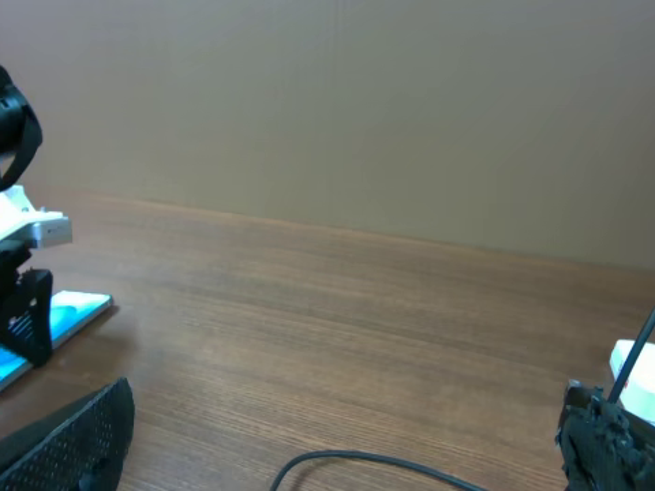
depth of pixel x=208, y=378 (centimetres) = 37.1
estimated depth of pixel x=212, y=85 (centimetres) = 63.1
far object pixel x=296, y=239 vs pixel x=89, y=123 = pixel x=89, y=123
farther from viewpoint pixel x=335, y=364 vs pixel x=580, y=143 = pixel x=580, y=143
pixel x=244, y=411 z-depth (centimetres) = 33.8
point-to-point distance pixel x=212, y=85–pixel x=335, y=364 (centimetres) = 44.5
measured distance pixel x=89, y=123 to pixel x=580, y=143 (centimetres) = 72.2
